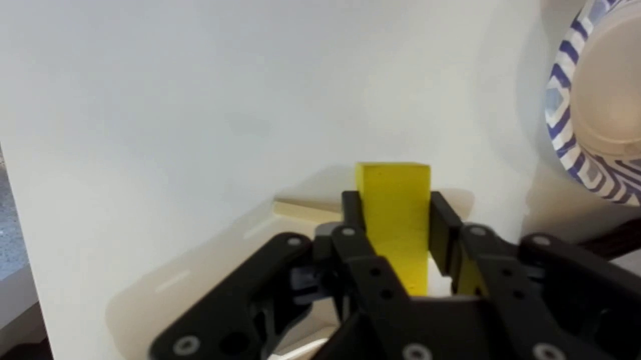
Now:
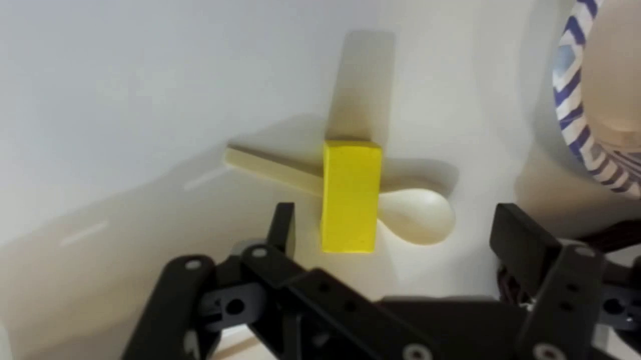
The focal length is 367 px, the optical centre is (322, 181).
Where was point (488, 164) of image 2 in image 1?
[499, 185]
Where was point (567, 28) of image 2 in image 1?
[552, 73]
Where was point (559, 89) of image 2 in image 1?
[551, 125]
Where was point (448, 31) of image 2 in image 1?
[449, 80]
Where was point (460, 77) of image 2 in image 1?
[465, 117]
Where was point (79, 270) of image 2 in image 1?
[172, 309]
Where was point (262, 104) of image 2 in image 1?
[298, 163]
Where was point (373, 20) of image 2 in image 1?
[383, 82]
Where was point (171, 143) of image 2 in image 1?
[229, 204]
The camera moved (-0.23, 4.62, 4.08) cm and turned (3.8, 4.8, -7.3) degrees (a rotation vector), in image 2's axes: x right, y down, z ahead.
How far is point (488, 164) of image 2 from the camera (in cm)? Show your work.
In image 1: (499, 185)
Lens distortion: small
With the camera's turn undone = (499, 185) rotated by (-3.8, -4.8, 7.3) degrees = (460, 229)
Disparity in y = 229 - 164 = 65 px
Pixels from centre = 229 - 181 = 48 px
Depth = (focal length · move down - pixels from centre · move ahead) / disparity = (367 · 4.62 - 48 · 4.08) / 65 = (1695.54 - 195.84) / 65 = 1499.7 / 65 = 23.1 cm
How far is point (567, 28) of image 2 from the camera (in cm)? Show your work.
In image 1: (552, 73)
Lens distortion: small
With the camera's turn undone = (552, 73) rotated by (-3.8, -4.8, 7.3) degrees = (518, 130)
Disparity in y = 130 - 28 = 102 px
Pixels from centre = 130 - 181 = -51 px
Depth = (focal length · move down - pixels from centre · move ahead) / disparity = (367 · 4.62 - (-51) · 4.08) / 102 = (1695.54 - (-208.08)) / 102 = 1903.62 / 102 = 18.7 cm
